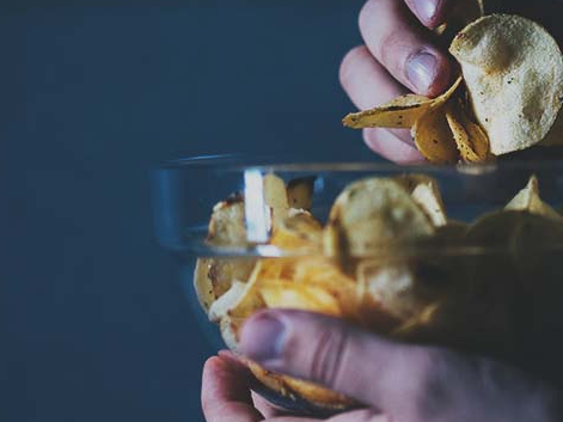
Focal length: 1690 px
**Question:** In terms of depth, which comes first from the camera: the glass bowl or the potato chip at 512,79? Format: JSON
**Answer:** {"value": "glass bowl"}

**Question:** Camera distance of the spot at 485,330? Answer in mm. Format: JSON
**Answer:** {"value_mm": 585}

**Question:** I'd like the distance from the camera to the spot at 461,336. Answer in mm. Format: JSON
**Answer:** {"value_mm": 586}

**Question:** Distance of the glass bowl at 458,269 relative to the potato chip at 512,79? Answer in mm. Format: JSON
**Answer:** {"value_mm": 171}

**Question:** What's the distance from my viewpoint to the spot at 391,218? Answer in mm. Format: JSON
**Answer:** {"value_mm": 570}

